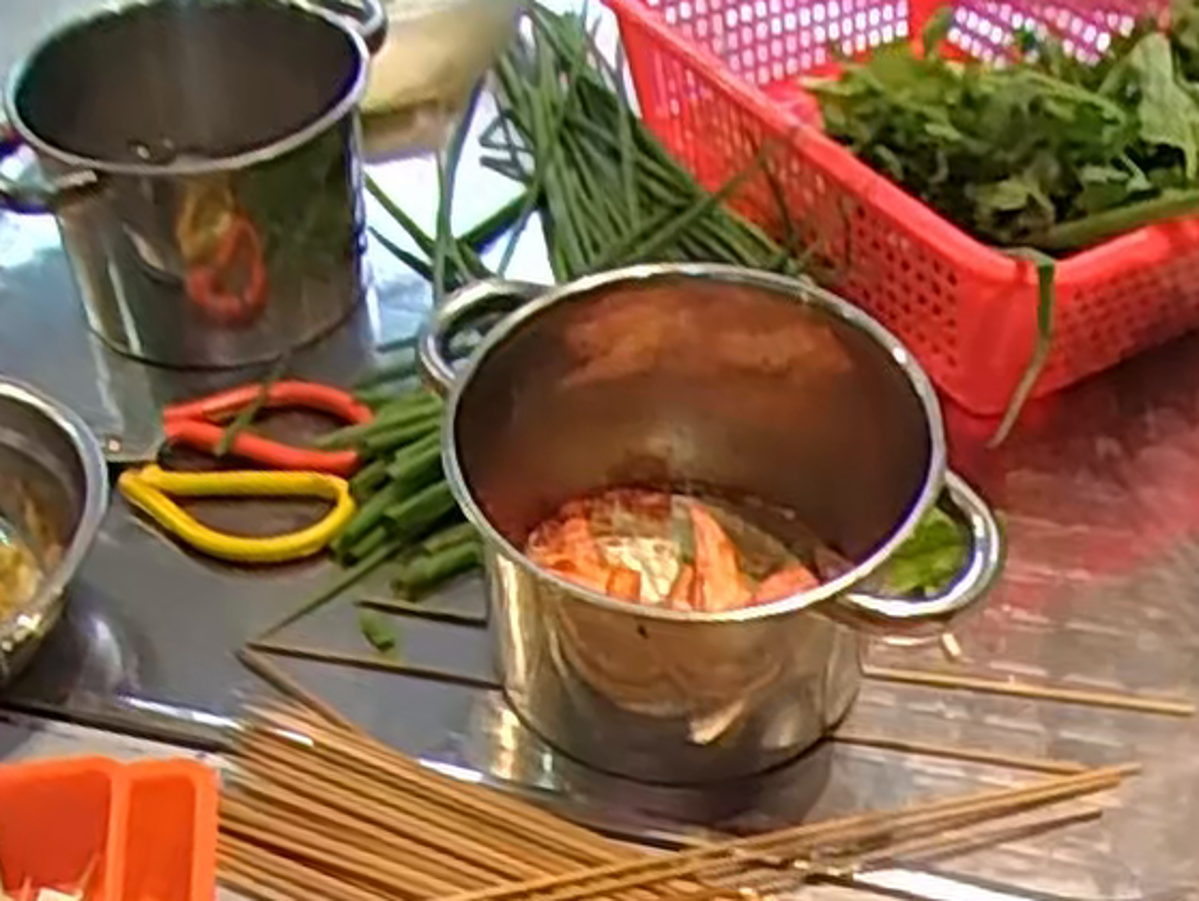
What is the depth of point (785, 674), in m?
0.547
